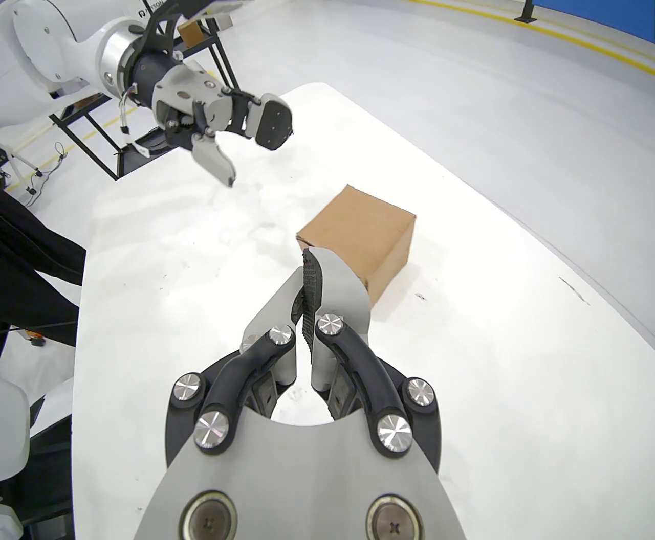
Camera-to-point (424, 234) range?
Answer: 299 mm.
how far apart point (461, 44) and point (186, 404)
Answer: 2879 mm.
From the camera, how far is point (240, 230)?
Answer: 382 mm.
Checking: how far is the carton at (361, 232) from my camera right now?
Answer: 229 mm.
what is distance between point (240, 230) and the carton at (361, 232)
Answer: 218 mm.
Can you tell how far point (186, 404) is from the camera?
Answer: 69 mm.
